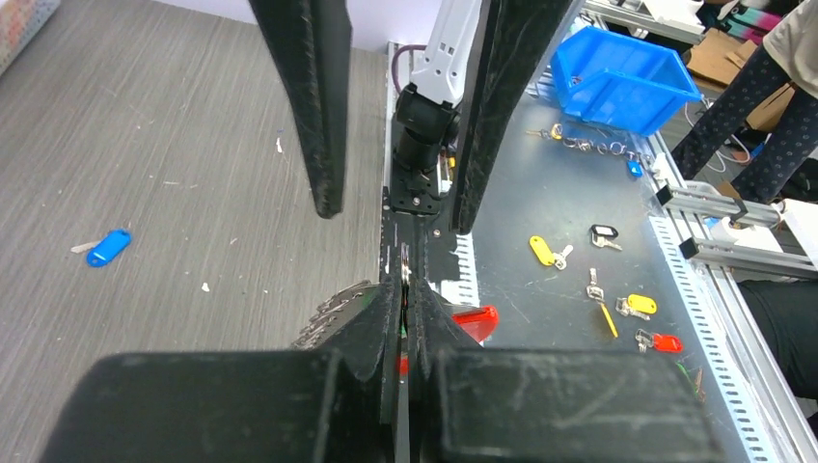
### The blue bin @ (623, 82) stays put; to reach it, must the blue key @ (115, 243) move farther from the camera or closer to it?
farther

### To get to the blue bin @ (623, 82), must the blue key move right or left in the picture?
right

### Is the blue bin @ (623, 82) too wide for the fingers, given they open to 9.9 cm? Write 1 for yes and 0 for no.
1

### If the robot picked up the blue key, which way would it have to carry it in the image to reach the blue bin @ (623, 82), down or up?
up

